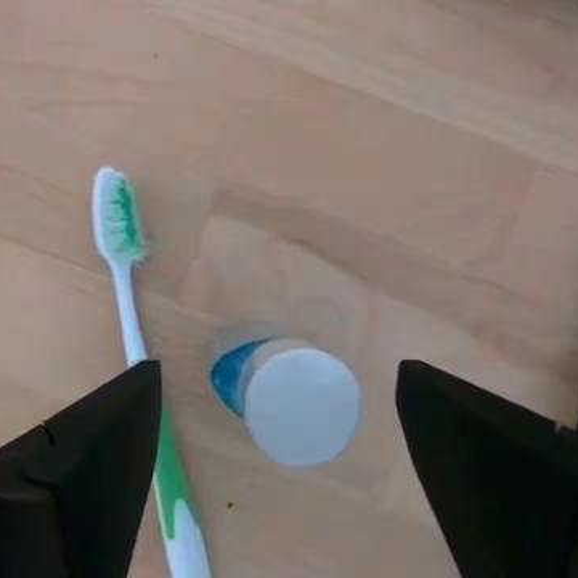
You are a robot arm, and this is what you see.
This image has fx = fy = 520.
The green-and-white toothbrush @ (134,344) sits 8.6 cm from the gripper's fingertips.
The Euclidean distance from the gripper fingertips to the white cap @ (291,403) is 0.6 cm.
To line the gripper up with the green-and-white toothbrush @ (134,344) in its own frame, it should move 4.4 cm left and 2.6 cm down.
